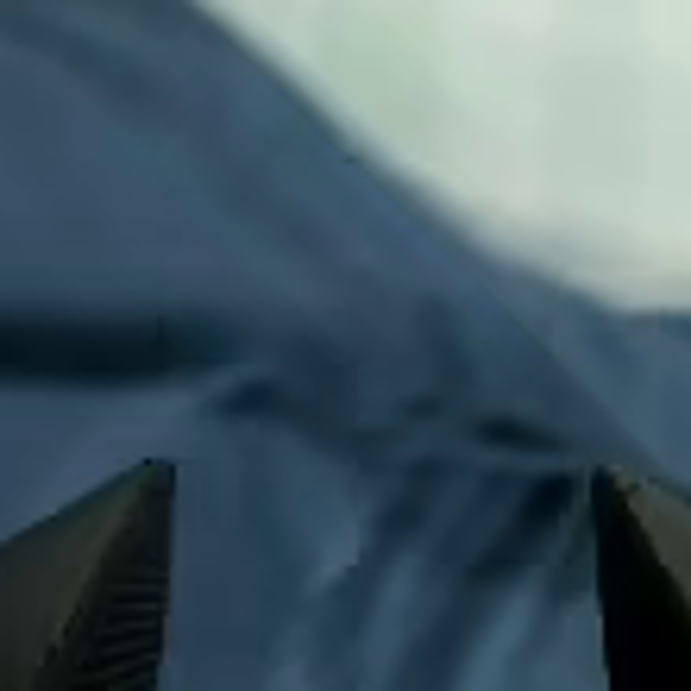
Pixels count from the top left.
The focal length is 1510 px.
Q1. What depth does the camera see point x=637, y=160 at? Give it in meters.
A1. Somewhere near 0.430 meters.

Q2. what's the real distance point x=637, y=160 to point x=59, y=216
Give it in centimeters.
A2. 18.3 centimeters or so.

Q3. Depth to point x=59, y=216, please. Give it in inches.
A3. I'd say 12.6 inches.

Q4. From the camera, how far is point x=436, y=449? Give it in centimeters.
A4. Depth: 38.8 centimeters.

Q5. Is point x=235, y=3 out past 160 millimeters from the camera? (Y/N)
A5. Y

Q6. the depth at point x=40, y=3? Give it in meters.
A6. Depth: 0.315 meters.

